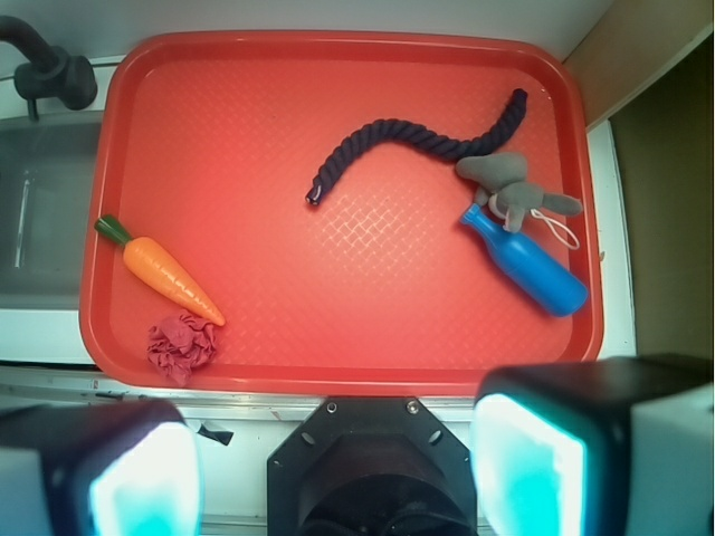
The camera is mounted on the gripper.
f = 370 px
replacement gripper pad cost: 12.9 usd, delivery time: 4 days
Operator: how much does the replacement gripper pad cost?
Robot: the replacement gripper pad costs 12.9 usd.
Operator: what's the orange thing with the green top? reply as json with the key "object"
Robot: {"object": "carrot"}
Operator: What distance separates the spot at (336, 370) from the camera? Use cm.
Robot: 28.3
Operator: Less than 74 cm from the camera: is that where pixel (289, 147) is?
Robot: Yes
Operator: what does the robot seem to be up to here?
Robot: it looks like it's getting ready to pick up or sort the things lying on the tray.
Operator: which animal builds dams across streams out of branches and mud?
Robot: beavers build dams out of branches and mud.
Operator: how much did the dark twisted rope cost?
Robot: i can't tell what the rope cost from a photo.
